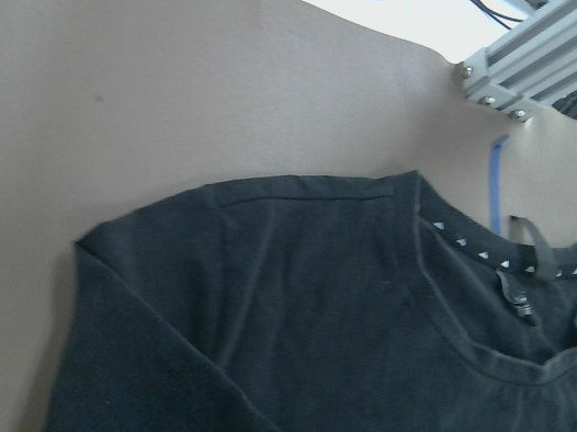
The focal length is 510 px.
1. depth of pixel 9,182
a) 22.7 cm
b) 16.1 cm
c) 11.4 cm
a
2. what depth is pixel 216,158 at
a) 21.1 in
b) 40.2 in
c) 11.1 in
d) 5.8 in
c
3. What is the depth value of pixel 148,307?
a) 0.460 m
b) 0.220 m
b
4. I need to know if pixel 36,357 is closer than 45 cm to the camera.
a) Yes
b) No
a
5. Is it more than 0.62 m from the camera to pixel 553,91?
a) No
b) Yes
a
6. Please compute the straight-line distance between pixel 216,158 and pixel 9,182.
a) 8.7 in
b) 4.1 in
b
